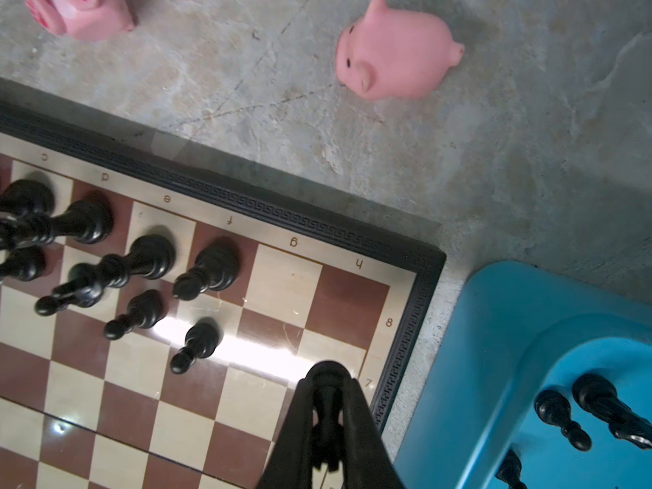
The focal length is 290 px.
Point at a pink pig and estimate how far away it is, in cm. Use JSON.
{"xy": [398, 49], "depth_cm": 10.7}
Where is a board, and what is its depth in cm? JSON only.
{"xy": [41, 406], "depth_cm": 15.7}
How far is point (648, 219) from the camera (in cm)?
13.2
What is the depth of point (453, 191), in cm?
13.7
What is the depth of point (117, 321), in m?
0.12
